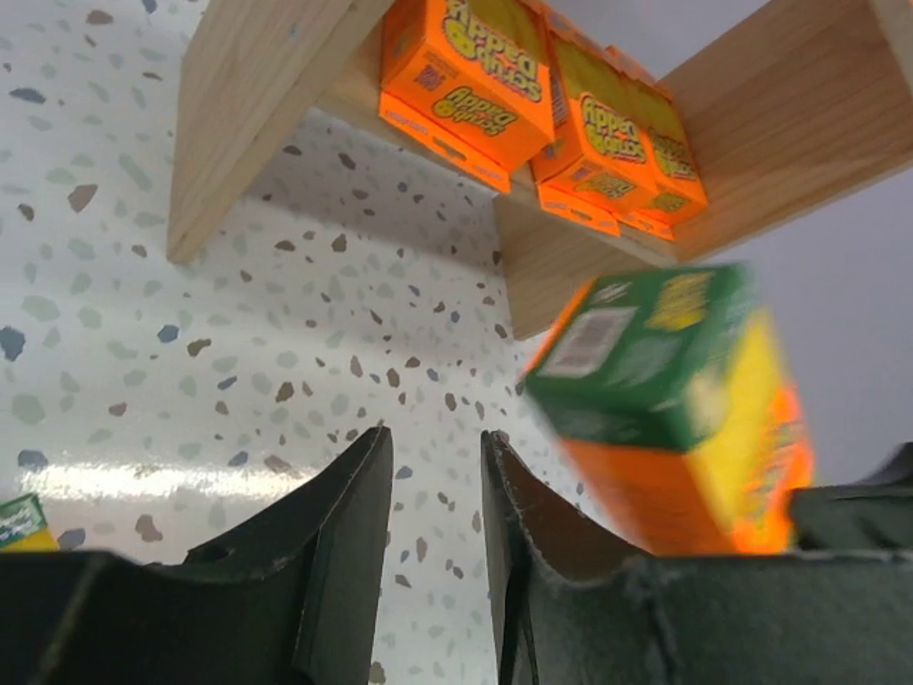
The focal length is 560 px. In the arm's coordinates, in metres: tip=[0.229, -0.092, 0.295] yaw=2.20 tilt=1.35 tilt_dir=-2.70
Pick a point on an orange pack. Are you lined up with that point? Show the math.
Orange pack: pixel (467, 86)
Where the gripper would land if lowered straight down: (147, 534)
Error right in the picture ≈ 0.052 m
Error up in the picture ≈ 0.218 m
Picture right, in the arm's axes = (cos(yaw), sin(yaw)) = (cos(2.20), sin(2.20)) = (-0.589, 0.808)
Picture up, in the arm's axes = (-sin(yaw), cos(yaw)) = (-0.808, -0.589)
Move = error right × picture right + error up × picture up = 0.052 × (-0.589, 0.808) + 0.218 × (-0.808, -0.589) = (-0.207, -0.086) m
New position = tip + move = (0.229, -0.092) + (-0.207, -0.086) = (0.022, -0.178) m
Distance to move = √((-0.207)² + (-0.086)²) = 0.224 m
Lined up (within 0.02 m)? 0.224 ≥ 0.02, so no
